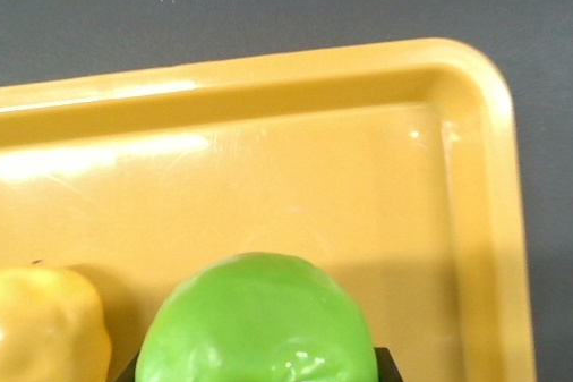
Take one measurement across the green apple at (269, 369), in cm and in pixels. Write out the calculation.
Physical size ~ 7.0 cm
Endpoints: (136, 369), (376, 369)
Size in pixels = 376 - 136 = 240 px
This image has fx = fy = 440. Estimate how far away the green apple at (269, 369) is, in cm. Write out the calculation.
Distance = focal length * physical size / size in pixels = 440 * 7.0 / 240 = 12.8 cm
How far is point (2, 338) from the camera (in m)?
0.190
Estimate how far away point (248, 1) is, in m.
0.234
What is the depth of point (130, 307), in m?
0.240
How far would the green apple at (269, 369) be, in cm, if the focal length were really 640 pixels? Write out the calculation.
Distance = focal length * physical size / size in pixels = 640 * 7.0 / 240 = 18.7 cm
